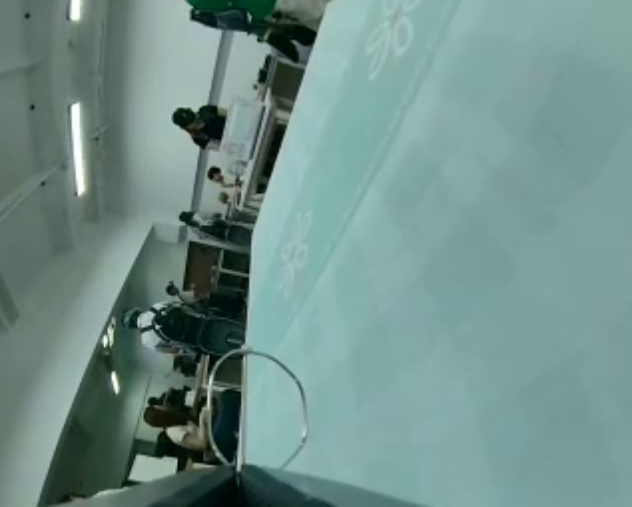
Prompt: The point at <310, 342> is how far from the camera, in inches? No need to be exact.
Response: 14

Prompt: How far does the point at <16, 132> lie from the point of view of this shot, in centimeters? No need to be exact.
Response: 249

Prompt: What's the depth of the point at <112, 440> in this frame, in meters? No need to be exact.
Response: 3.34

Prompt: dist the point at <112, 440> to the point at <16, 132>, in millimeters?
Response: 4628

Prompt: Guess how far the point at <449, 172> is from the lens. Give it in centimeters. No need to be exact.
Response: 21

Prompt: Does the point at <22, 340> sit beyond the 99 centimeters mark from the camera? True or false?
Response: true

